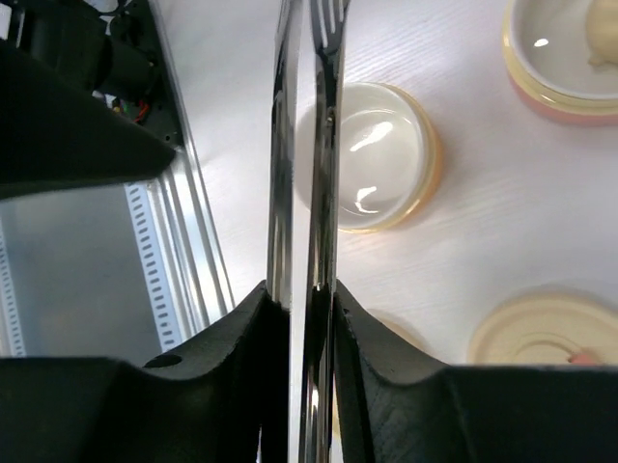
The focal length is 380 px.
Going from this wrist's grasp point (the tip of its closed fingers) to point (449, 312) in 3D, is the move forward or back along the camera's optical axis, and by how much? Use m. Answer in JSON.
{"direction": "forward", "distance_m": 0.153}

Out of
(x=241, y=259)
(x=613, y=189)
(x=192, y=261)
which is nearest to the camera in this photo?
(x=613, y=189)

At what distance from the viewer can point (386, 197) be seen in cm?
31.1

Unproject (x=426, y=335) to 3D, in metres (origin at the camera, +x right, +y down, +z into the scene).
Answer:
(0.097, 0.083, 0.312)

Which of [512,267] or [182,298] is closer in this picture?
[512,267]

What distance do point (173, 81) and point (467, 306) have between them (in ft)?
1.318

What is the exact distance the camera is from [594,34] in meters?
0.226

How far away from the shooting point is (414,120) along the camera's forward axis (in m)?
0.261

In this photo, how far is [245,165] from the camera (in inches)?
15.69

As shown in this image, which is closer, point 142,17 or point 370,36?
point 370,36

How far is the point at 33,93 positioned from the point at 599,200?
12.41 inches

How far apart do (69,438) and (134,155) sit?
4.47 inches

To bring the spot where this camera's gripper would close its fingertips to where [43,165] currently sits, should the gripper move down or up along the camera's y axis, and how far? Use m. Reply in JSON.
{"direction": "up", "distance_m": 0.042}

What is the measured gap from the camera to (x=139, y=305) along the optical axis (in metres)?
0.486

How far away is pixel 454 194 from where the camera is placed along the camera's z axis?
29.8 cm

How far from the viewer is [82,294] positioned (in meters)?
0.546

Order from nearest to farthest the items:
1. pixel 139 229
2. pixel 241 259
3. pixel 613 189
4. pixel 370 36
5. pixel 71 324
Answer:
pixel 613 189
pixel 370 36
pixel 241 259
pixel 139 229
pixel 71 324

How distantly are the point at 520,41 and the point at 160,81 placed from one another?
0.376 m

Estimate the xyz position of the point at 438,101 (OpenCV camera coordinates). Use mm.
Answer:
(104, -106, 301)

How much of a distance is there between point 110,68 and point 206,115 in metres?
0.109

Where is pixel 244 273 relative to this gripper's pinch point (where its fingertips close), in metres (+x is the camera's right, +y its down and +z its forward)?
(-0.065, 0.021, 0.255)

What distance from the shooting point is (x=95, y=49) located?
1.198 ft

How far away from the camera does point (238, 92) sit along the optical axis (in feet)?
1.312

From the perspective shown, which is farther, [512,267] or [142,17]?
[142,17]

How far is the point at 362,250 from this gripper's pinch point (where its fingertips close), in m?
0.195

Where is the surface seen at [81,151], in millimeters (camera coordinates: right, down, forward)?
(-74, -27, 122)

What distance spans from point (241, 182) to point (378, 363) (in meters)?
0.349
